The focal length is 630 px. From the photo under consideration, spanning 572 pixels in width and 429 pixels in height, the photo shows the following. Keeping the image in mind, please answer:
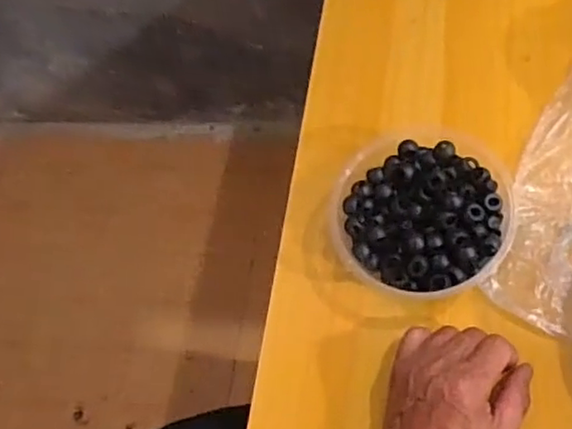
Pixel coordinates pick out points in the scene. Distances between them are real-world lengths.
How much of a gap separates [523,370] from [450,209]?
0.13m

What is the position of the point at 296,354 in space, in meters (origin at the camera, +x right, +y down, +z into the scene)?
(0.011, 0.112, 0.514)

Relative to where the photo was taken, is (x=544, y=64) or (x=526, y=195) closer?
(x=526, y=195)

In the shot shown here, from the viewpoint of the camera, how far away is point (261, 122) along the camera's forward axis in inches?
47.43

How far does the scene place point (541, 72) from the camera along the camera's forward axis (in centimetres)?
56.4

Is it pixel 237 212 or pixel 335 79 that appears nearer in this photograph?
pixel 335 79

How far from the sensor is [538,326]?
0.47 m

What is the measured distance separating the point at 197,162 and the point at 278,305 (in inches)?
28.11

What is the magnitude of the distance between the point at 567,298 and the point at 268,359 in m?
0.24

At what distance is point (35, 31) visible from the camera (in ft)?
3.90

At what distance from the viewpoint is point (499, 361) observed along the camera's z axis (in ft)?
1.39

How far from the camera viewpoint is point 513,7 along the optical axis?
59.9 cm

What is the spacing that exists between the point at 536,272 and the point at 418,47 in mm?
254

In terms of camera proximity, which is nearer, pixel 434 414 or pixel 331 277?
pixel 434 414

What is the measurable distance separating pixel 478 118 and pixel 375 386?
0.26 metres

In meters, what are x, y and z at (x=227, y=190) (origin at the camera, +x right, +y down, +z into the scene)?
(-0.099, -0.044, 1.194)

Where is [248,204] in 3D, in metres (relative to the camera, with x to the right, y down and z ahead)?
(-0.061, -0.017, 1.190)

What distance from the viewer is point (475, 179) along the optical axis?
488 mm

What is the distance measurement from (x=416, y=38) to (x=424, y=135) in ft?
0.46

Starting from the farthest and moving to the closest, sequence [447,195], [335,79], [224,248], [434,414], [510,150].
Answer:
[224,248], [335,79], [510,150], [447,195], [434,414]

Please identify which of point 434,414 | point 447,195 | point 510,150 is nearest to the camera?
point 434,414

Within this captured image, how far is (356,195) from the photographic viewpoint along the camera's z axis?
0.51 meters

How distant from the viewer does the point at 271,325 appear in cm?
52.8
